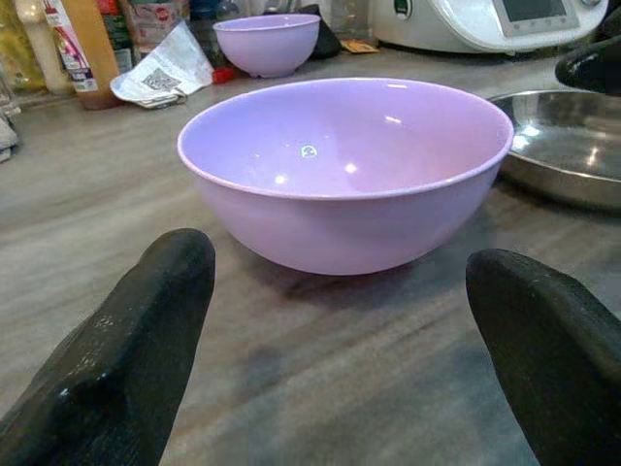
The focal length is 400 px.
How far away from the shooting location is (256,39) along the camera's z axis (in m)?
0.468

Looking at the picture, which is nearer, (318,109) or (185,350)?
(185,350)

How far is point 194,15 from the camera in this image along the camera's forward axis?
1.761 ft

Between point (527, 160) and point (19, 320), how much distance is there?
25.8cm

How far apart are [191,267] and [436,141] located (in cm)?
16.3

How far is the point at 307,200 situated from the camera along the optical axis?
4.63 inches

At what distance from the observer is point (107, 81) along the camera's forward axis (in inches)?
17.24

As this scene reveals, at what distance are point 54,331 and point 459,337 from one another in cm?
17.0

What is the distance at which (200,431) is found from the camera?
0.128 metres

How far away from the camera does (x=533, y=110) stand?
0.275 m

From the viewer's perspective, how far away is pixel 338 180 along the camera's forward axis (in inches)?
9.02

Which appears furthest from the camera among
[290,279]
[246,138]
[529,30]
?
[529,30]

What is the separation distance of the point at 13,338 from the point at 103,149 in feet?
0.727

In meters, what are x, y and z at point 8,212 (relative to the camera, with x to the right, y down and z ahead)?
(-0.204, -0.012, 0.260)

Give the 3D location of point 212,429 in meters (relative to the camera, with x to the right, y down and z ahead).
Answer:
(-0.033, 0.066, 0.128)

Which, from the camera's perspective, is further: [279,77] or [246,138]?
[279,77]

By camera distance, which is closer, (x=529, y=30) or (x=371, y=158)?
(x=371, y=158)

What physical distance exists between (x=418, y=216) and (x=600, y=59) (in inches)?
6.12

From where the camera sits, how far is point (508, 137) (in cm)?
14.9

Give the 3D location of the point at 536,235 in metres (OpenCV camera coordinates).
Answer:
(0.114, 0.003, 0.200)

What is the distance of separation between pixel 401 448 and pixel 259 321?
0.241ft

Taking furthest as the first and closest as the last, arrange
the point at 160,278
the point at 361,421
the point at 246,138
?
the point at 246,138 > the point at 361,421 > the point at 160,278

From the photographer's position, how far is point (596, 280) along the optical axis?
0.171 metres
